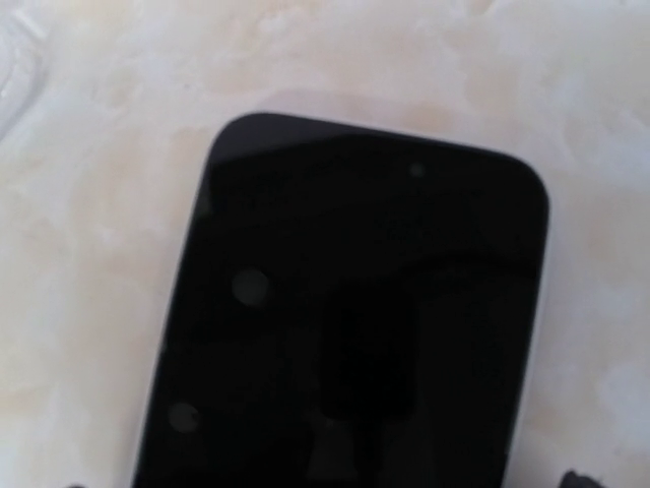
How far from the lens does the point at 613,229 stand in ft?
0.34

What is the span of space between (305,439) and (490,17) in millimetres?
103

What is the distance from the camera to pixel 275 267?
0.10 m

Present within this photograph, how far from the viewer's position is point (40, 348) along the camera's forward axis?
0.354 ft

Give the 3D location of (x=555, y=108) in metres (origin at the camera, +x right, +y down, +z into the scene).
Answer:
(0.054, -0.031, 0.110)

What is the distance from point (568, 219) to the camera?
10.5 centimetres

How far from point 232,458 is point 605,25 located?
131 millimetres

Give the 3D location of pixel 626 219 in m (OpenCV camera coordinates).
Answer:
(0.067, -0.006, 0.104)

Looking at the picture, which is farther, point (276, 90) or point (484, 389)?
point (276, 90)

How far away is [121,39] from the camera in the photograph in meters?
0.12

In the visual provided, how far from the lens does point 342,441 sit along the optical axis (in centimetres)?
9.2

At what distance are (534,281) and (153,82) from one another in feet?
0.32

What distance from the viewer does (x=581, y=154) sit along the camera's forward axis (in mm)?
108

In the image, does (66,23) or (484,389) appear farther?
(66,23)

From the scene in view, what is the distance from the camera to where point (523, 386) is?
0.09 meters

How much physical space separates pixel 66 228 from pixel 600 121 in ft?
0.41

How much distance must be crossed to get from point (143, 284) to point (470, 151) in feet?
0.24

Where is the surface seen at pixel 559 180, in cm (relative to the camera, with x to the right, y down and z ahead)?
(5.2, -1.4, 10.7)

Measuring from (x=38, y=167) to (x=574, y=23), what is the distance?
0.14m

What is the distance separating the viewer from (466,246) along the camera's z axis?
96mm
